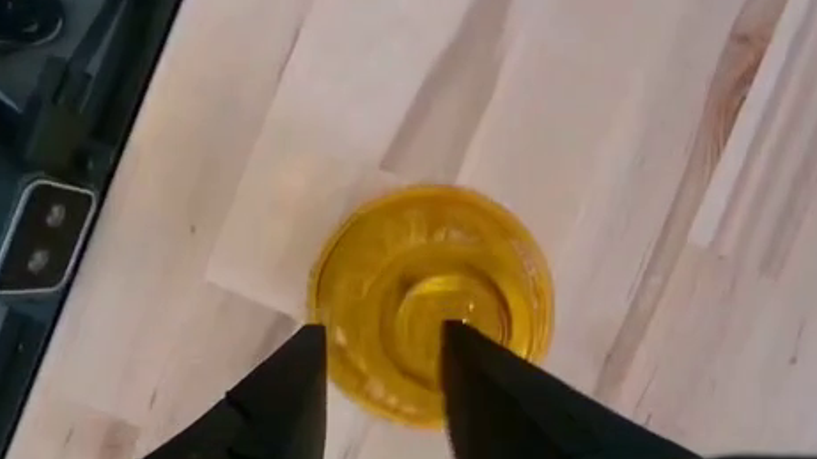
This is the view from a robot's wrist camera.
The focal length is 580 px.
Input: the move, not forward, that aims the claw at the yellow vase? In m, please. Return JSON. Count right and down as positive.
Output: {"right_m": 0.010, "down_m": -0.013}
Input: how much further does the gripper need to advance to be level with the yellow vase
In m, please. Return JSON.
Output: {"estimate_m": 0.012}
